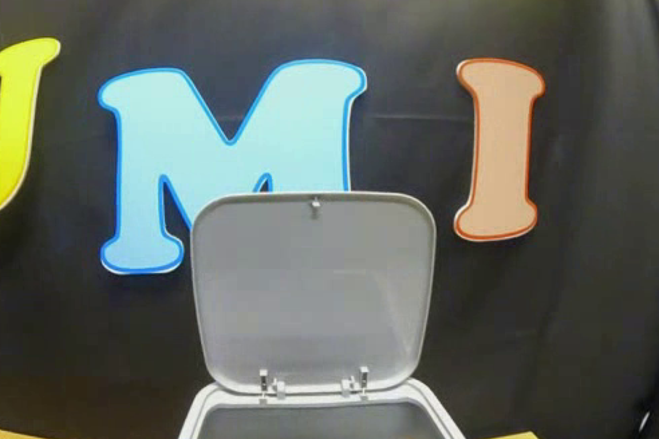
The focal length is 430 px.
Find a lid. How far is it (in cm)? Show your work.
Location: (314, 260)
Edge pixels: (194, 292), (429, 292)
Size in the image = 429 - 194 = 235 px
Actual size: about 18.8 cm
Depth = focal length * actual size / size in the image = 430 * 18.8 / 235 = 34.4 cm
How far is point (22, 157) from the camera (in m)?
0.44
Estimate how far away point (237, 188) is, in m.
0.49
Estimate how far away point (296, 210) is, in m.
0.31
